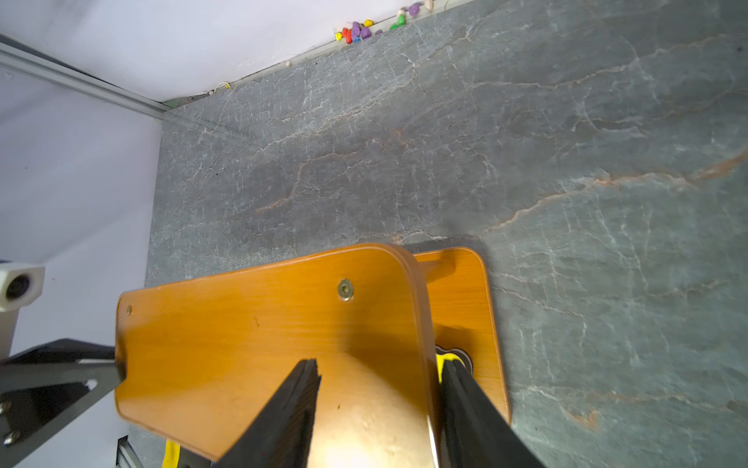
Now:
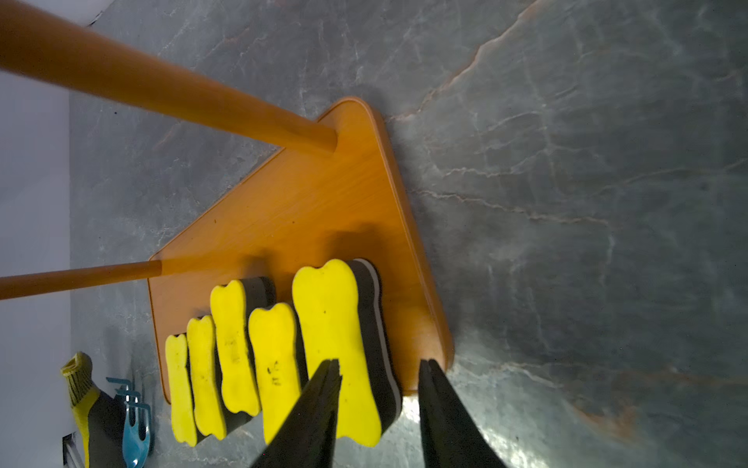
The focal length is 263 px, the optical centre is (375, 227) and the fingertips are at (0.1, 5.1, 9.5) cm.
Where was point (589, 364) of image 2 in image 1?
[574, 388]
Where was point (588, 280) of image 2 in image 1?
[573, 344]
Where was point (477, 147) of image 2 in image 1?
[514, 264]
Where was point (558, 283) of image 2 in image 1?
[558, 344]
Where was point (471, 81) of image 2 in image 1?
[512, 228]
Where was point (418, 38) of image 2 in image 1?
[480, 196]
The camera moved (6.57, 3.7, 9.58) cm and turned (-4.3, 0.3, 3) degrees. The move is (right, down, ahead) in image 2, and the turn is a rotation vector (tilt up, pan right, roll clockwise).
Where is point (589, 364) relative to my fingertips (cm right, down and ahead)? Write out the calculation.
Same point in image 1: (574, 388)
Lens distortion: small, but non-square pixels can throw off triangulation
Depth by eye ≈ 9.2 cm
Right of the camera ≈ 7.5 cm
Down from the camera ≈ 4.5 cm
Offset = (right, down, depth) - fingertips = (7.5, 4.5, 9.2) - (0.1, 5.1, 9.5) = (7.4, -0.6, -0.3) cm
Between the fingers? no
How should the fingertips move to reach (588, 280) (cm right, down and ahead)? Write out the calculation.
Same point in image 1: (573, 344)
Lens distortion: small, but non-square pixels can throw off triangulation
Depth by eye ≈ 9.2 cm
Right of the camera ≈ 7.5 cm
Down from the camera ≈ 1.7 cm
Offset = (right, down, depth) - fingertips = (7.5, 1.7, 9.2) - (0.1, 5.1, 9.5) = (7.4, -3.4, -0.3) cm
Between the fingers? no
